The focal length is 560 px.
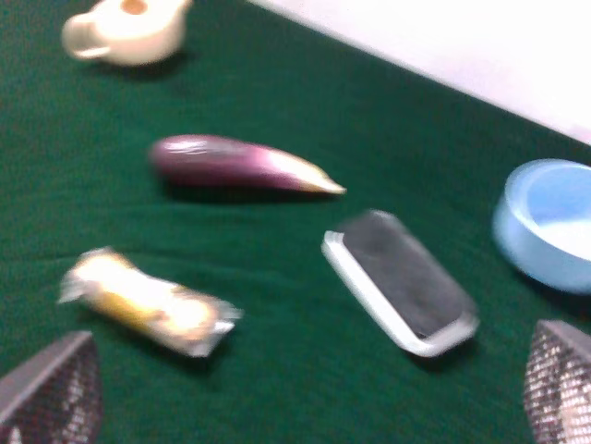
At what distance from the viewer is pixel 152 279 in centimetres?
42.2

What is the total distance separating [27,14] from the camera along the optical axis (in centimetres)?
71.2

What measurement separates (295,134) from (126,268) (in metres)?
0.25

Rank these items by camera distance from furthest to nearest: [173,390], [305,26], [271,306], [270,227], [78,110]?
[305,26], [78,110], [270,227], [271,306], [173,390]

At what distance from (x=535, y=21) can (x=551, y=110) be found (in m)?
0.10

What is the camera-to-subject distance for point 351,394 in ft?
1.32

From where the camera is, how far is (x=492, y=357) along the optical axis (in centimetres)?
43.3

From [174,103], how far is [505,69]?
370 millimetres

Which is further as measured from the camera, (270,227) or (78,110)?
(78,110)

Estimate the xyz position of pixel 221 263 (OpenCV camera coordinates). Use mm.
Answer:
(-64, 34, 472)

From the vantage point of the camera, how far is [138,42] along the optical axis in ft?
2.08

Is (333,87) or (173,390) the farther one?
(333,87)

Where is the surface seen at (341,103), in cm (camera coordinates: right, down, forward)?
(4.9, -13.5, 63.6)

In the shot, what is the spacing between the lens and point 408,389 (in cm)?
40.9

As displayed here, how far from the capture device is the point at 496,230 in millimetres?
522

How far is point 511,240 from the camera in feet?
1.58

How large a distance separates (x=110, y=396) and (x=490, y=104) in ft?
1.67

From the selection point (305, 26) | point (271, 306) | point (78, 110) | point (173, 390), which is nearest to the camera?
point (173, 390)

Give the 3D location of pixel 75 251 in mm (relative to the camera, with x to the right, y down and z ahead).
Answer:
(-185, 24, 471)

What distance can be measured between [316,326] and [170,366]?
113mm

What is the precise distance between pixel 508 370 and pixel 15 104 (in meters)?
0.54

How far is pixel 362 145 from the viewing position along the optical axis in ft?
1.93

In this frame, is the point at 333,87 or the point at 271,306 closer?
the point at 271,306
